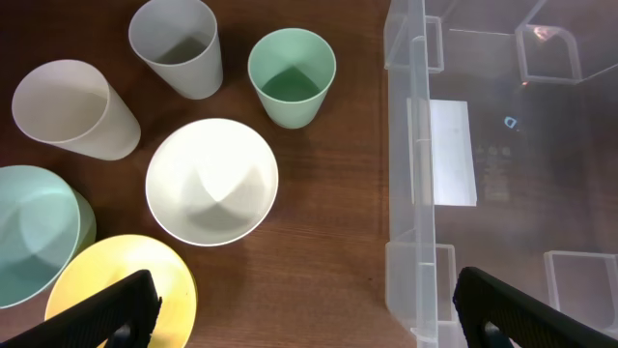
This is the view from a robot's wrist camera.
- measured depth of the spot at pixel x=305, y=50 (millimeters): 308
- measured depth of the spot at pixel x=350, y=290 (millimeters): 314
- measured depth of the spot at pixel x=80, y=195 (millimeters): 304
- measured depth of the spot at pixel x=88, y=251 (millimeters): 266
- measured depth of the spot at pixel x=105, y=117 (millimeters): 259
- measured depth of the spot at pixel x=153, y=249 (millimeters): 282
